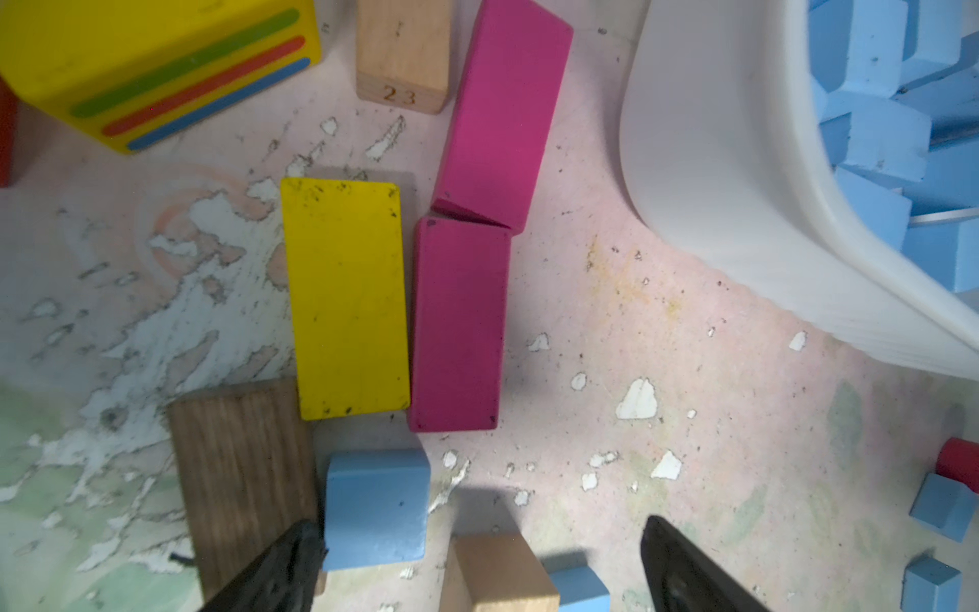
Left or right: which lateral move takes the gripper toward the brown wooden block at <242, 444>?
Left
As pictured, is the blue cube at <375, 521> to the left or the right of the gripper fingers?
Left
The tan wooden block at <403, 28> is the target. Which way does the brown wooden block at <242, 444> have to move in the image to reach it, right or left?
Right
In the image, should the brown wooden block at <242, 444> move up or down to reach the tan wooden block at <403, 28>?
Up
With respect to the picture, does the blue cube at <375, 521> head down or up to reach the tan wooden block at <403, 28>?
Up
